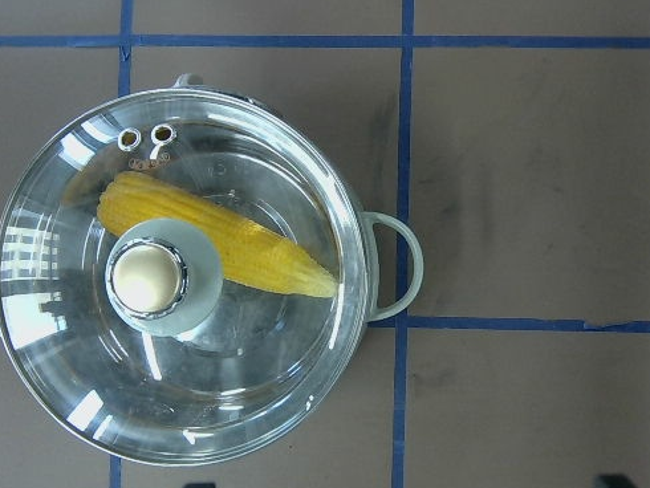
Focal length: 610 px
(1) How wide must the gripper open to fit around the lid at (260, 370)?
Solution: ~24.0 cm
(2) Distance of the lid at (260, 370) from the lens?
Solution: ~47.9 cm
